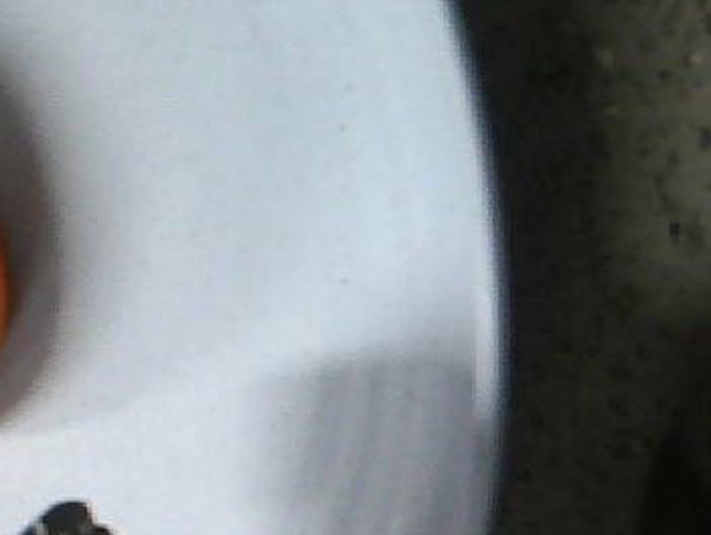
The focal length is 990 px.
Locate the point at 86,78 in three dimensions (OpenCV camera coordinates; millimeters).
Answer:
(-44, -31, 164)

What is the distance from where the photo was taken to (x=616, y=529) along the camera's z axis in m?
0.128

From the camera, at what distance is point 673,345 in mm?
122

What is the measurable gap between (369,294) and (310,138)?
2.3 cm

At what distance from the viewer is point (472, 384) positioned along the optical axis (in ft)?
0.334

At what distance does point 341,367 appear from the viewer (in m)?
0.139

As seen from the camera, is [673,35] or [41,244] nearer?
[673,35]

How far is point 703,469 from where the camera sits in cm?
12.1

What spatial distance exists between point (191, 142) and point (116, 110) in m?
0.017

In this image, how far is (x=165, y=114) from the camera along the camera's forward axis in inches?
6.11

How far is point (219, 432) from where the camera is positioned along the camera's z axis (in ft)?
0.509

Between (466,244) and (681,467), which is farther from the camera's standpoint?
(681,467)

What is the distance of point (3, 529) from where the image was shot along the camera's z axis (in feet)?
0.601

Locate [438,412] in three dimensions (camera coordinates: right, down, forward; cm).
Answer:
(1.0, 1.7, 11.9)

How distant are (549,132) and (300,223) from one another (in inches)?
1.47

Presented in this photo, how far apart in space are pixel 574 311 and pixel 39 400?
0.098 metres

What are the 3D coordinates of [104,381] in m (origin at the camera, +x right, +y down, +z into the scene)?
(-0.043, 0.019, 0.168)

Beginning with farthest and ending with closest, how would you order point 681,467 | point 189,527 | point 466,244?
point 189,527 → point 681,467 → point 466,244

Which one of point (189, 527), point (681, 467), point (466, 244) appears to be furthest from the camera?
point (189, 527)

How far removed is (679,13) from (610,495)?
6.0cm

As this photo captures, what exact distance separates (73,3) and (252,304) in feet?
0.191

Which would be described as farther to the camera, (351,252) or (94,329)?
(94,329)

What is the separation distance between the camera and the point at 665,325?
0.123 m
